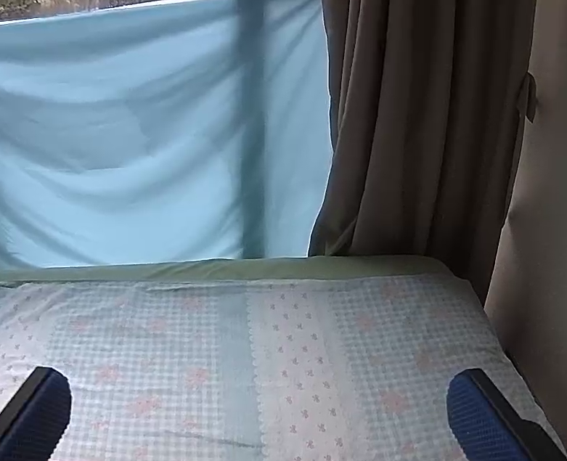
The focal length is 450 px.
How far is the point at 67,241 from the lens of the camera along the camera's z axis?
48.02 inches

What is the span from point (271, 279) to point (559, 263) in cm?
66.3

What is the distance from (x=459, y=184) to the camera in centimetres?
105.8

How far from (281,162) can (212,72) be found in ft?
1.011

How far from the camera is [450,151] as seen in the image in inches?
39.89

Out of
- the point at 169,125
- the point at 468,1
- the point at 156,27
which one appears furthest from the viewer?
the point at 169,125

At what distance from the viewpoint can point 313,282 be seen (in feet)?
3.300

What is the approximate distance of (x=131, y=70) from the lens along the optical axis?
1012 millimetres

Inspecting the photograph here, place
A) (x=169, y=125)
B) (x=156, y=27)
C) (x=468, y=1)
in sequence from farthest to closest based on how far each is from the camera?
(x=169, y=125) → (x=156, y=27) → (x=468, y=1)

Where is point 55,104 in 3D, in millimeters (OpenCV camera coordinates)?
(-588, -336, 1022)

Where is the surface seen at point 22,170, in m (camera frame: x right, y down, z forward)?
(-0.730, -0.176, 1.091)

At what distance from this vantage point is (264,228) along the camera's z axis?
4.261 feet

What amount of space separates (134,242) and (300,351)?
644 mm

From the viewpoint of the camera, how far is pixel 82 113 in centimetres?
104.4

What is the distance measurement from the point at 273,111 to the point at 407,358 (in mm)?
682

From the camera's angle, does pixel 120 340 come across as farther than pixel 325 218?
No

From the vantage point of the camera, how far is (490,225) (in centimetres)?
104.7

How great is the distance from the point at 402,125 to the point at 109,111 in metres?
0.715

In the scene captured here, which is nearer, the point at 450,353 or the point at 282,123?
the point at 450,353

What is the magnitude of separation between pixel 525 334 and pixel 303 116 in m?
0.794

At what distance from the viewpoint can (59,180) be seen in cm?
112.0

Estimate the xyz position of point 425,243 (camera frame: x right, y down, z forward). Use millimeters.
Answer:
(376, 33, 1145)
